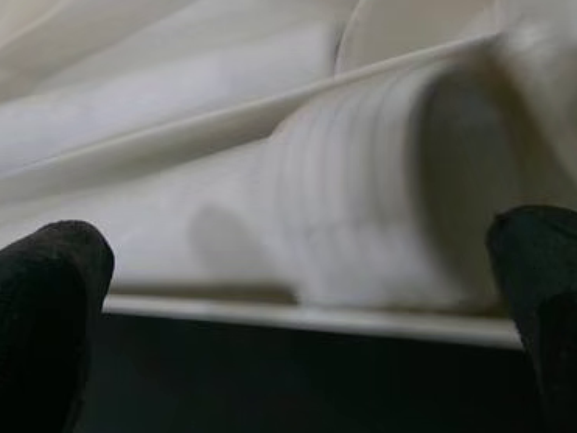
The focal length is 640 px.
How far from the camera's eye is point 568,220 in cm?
8.7

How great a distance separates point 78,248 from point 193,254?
0.074 m

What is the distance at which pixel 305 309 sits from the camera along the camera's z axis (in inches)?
5.52

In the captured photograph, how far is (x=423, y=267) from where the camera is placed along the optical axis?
0.112m

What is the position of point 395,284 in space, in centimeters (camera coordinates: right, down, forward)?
(1.9, 1.2, 11.8)

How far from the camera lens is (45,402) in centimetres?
7.2

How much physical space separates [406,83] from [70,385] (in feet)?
0.237

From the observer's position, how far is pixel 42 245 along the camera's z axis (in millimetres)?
84

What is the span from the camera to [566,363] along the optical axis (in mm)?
78

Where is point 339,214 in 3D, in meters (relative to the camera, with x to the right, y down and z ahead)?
(0.010, -0.001, 0.119)

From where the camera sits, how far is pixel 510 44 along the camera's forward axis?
0.106 meters

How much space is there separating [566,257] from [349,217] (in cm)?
4.5

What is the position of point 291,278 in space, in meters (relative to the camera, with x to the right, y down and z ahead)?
(0.001, 0.013, 0.140)

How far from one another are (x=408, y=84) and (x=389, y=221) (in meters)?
0.024

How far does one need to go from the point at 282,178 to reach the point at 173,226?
1.84 inches

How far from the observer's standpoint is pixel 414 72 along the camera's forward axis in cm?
11.2

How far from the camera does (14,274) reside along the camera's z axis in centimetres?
7.3
